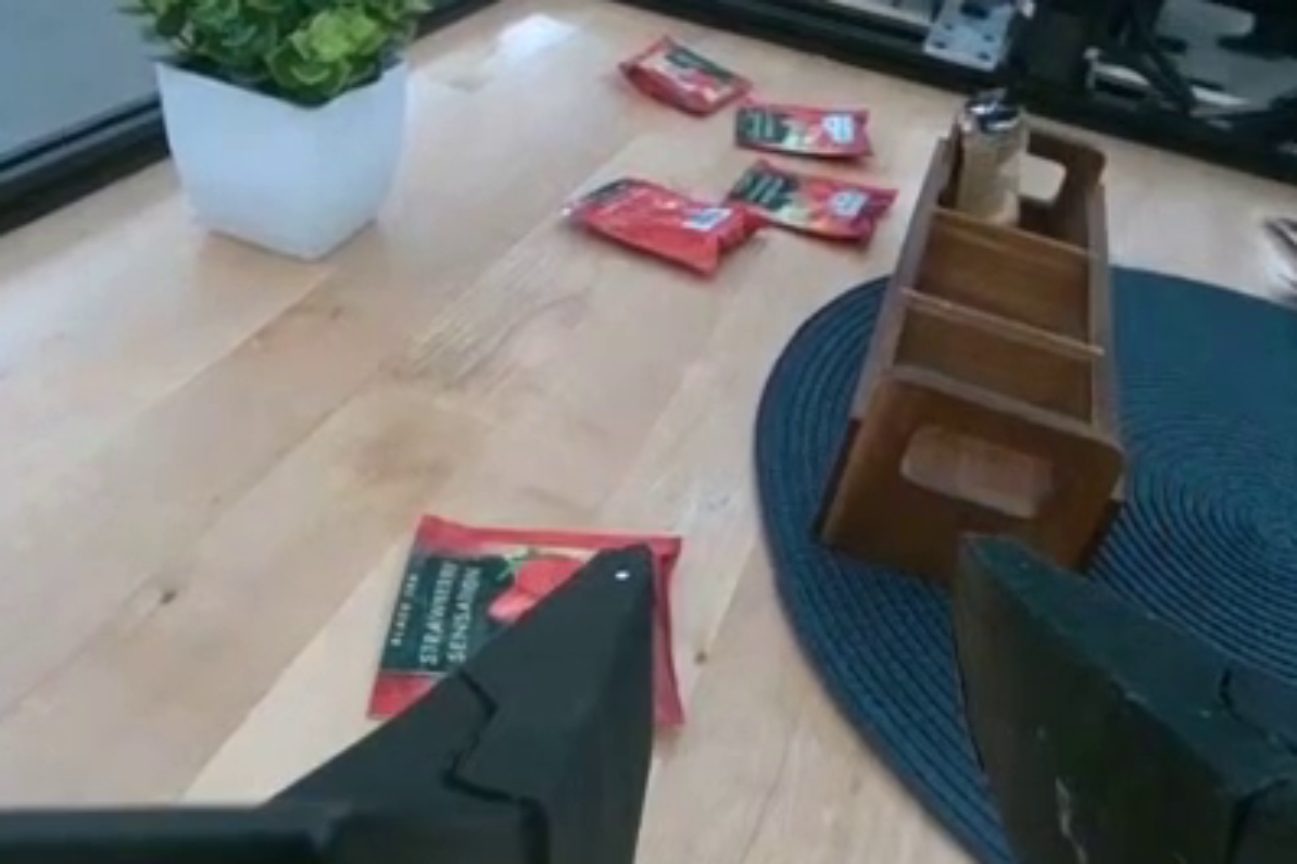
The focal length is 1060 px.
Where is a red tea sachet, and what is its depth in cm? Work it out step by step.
Location: (826, 207)
Endpoints: (734, 186), (877, 218)
Size in the image = √((877 − 734)² + (218 − 186)²) = 147 px
Physical size ≈ 7.2 cm
Depth = focal length × physical size / size in the image = 1060 × 7.2 / 147 = 51.9 cm
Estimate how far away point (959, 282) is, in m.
0.381
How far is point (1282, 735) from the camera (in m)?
0.063
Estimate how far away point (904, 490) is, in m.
0.309
